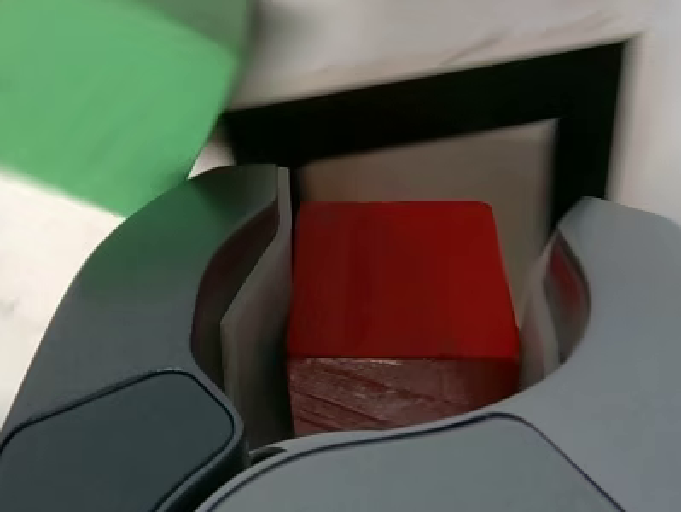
- true distance the green cube at 104,58 to pixel 193,149 (cm): 2.1
- farther from lens, pixel 311,477 or pixel 192,81: pixel 192,81
- pixel 634,432 depth estimate (cm): 6.5
- Euclidean pixel 558,499–pixel 634,432 (cm): 1.1
- point-to-point distance pixel 359,84–pixel 311,477 (cm): 10.7
- nearer to lens (pixel 558,499 / pixel 395,388): pixel 558,499
